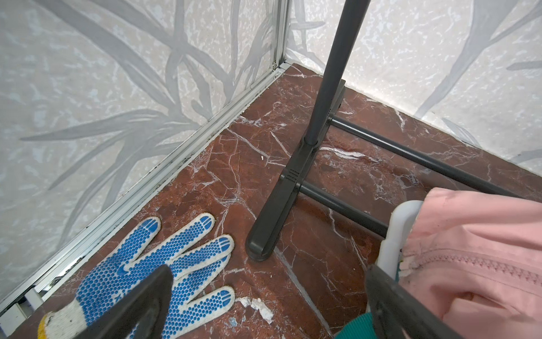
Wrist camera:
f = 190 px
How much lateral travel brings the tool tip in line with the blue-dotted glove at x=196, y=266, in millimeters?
93 millimeters to the left
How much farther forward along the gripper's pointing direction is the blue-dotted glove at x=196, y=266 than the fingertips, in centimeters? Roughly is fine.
10 centimeters
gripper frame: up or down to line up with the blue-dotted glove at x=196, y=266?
down
